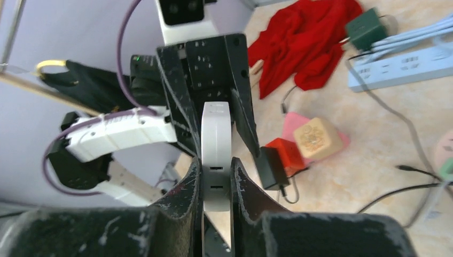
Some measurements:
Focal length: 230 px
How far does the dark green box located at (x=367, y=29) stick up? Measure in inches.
about 2.3 in
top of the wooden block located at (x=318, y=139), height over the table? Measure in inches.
about 3.8 in
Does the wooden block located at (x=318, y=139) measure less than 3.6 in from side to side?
yes
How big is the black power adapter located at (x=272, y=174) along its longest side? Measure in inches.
about 3.0 in
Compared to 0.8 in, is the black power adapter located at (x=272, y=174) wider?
yes
